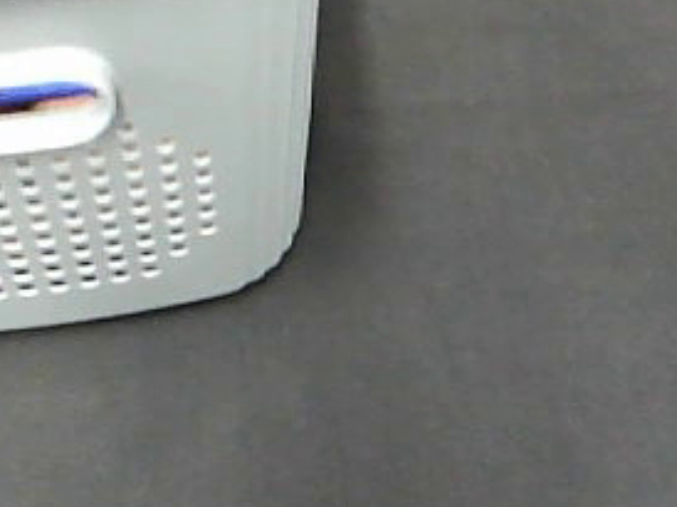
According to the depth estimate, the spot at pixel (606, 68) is 51.5 cm from the camera.
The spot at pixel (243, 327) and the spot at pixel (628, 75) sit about 19.9 cm from each other.
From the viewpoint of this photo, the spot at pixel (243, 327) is 44.5 cm away.
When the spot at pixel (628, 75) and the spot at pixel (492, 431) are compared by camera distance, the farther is the spot at pixel (628, 75).
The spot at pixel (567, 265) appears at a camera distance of 46.4 cm.
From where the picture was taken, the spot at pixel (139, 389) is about 43.1 cm away.
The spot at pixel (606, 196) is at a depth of 48.0 cm.
